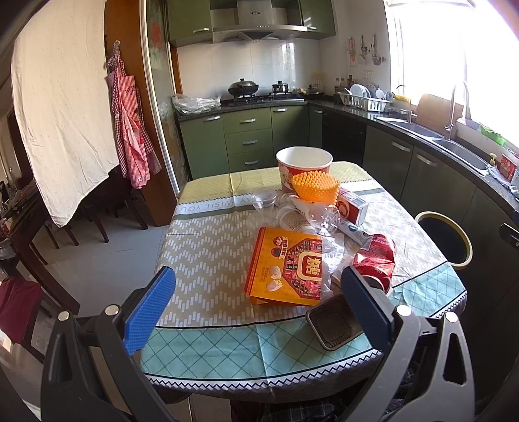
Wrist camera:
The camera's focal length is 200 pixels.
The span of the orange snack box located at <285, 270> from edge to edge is 4.2 inches.
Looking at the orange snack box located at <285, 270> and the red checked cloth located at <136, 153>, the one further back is the red checked cloth.
